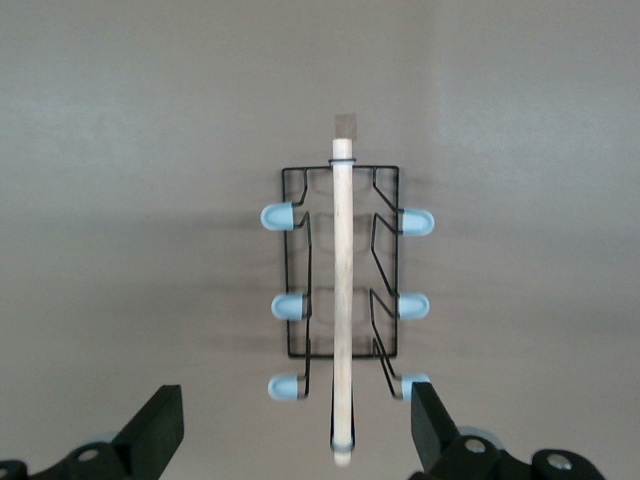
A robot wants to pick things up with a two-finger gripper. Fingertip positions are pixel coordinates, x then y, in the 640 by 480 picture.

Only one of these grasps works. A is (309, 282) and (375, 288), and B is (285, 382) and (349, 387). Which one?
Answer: A

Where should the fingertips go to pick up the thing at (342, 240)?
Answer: [[321, 302], [364, 301]]

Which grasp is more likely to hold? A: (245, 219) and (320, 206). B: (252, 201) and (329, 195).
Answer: A

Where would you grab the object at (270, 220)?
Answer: [[282, 189], [282, 238]]

